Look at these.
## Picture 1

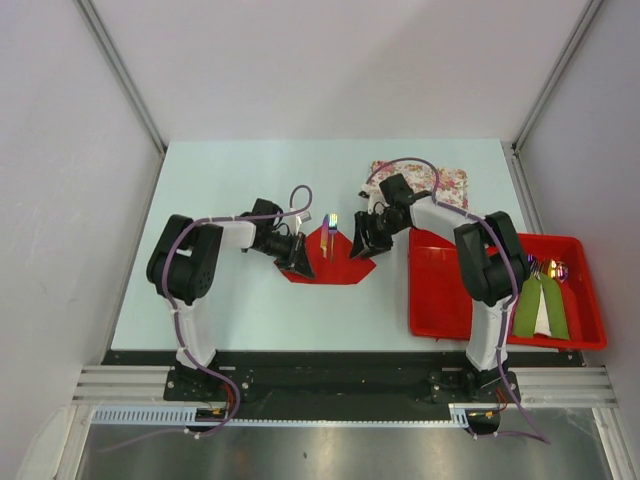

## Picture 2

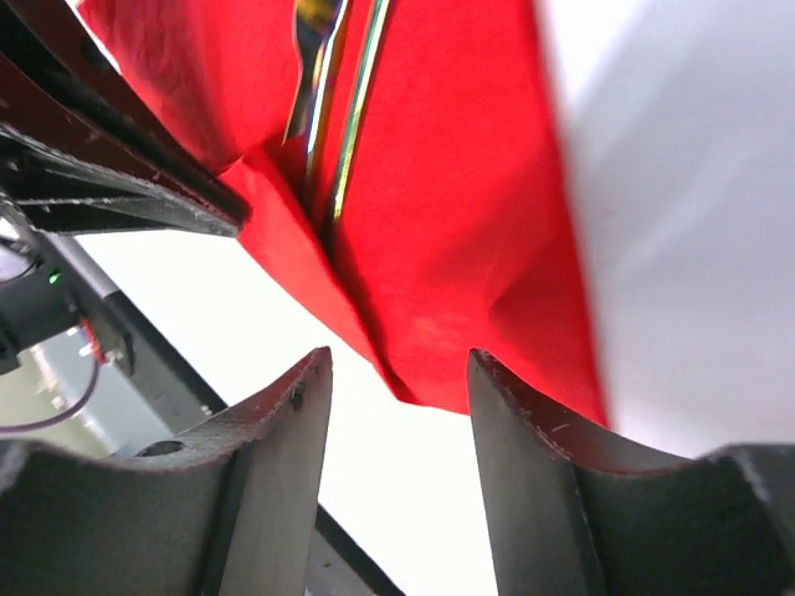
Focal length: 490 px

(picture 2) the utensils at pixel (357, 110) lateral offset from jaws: Left 0.5 inches.
